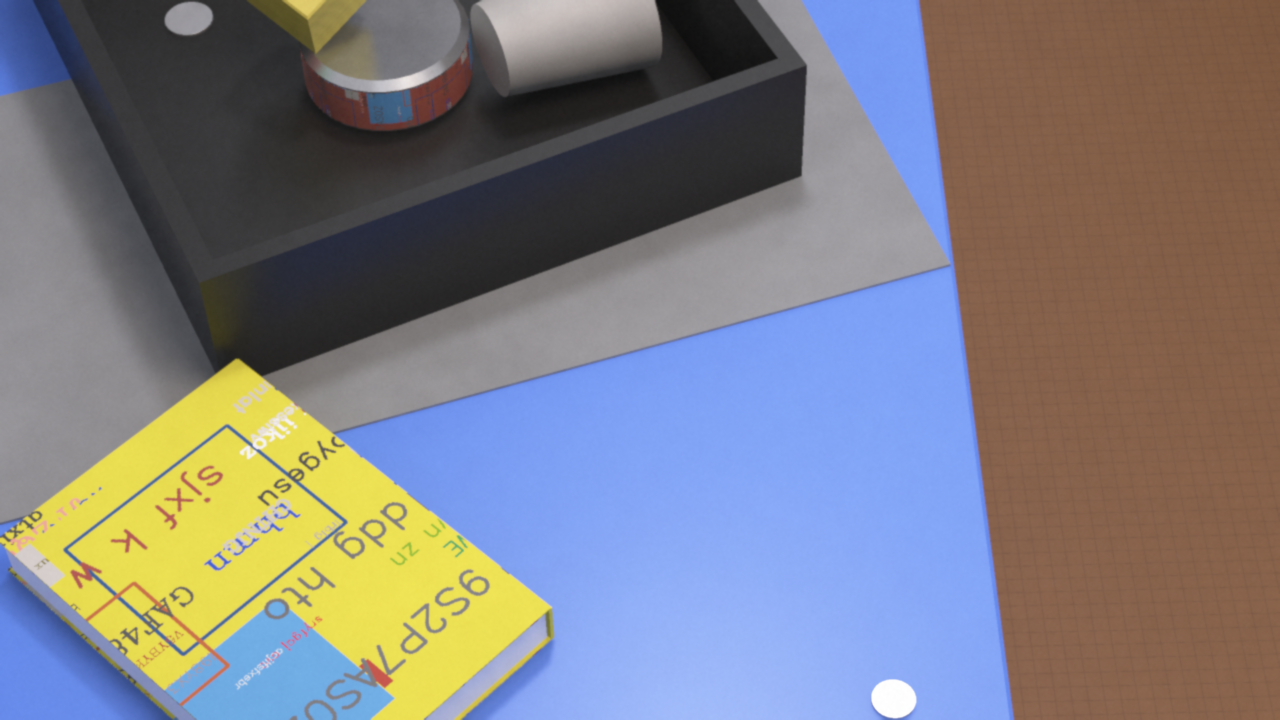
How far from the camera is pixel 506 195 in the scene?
3.720 feet

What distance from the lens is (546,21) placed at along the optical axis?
1209 millimetres

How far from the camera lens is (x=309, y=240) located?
109.9 centimetres

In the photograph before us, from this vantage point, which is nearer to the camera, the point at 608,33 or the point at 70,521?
the point at 70,521

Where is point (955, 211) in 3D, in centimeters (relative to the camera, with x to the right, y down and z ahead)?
(27.6, -13.0, 218.5)

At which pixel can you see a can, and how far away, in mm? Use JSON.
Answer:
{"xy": [392, 64], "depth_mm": 1222}

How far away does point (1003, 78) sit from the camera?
228.9 cm

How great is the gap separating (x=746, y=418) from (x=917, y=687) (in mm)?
158

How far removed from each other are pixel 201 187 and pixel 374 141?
0.088m

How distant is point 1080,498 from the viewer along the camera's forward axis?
1.986m

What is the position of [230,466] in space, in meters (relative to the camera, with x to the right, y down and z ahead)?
(-0.178, 0.046, 1.085)

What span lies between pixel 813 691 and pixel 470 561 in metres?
0.154

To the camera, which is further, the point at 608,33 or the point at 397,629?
the point at 608,33

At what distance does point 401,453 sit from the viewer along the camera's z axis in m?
1.119

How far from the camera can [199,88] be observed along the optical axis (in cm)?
126.3

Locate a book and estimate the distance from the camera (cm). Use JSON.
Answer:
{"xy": [272, 572], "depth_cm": 104.9}

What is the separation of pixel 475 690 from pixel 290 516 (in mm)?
114

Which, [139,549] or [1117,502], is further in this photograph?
[1117,502]

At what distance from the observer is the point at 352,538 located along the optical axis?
1059 millimetres
